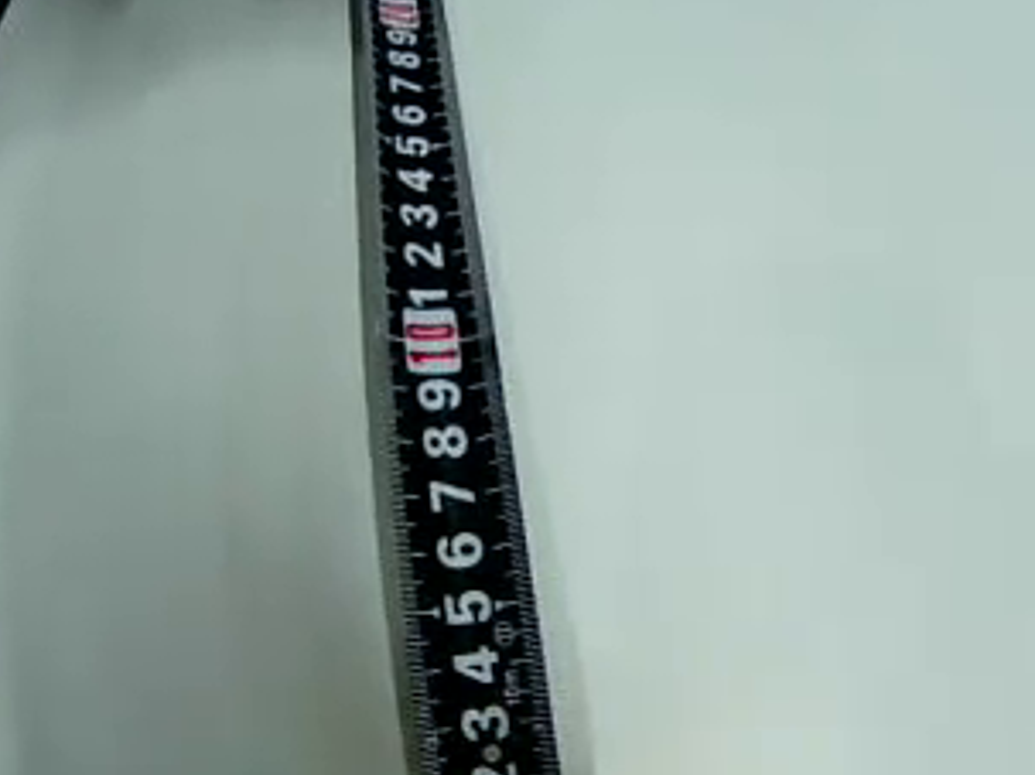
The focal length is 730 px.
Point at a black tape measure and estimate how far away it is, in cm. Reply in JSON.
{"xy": [456, 544], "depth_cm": 12.6}
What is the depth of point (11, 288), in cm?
15.8
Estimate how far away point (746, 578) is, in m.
0.135
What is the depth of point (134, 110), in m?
0.169
